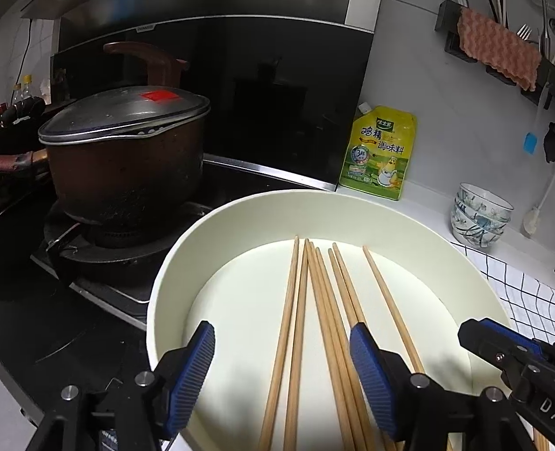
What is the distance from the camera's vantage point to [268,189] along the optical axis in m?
0.469

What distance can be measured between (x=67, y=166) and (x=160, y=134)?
0.094 m

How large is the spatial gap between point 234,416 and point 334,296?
0.462ft

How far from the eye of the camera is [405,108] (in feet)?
1.468

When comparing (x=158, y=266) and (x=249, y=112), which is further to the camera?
(x=249, y=112)

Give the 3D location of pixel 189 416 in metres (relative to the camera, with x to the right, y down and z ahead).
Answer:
(-0.031, 0.063, 0.071)

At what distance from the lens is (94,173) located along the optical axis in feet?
0.629

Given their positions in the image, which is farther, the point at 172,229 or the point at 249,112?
the point at 249,112

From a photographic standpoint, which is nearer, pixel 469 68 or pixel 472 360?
pixel 472 360

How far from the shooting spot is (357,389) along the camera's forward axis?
161 mm

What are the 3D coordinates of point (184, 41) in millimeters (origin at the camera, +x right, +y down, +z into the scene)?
(-179, -364, 416)

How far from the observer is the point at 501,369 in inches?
3.67

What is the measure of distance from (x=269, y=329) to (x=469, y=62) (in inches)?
22.21

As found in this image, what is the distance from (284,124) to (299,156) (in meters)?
0.066

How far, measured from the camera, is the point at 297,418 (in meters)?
0.143

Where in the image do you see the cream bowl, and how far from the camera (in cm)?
(177, 271), 18.0 cm

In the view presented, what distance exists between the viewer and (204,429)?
12.7 centimetres

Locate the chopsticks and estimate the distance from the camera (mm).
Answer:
(334, 337), 198 mm

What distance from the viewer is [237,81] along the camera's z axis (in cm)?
44.0
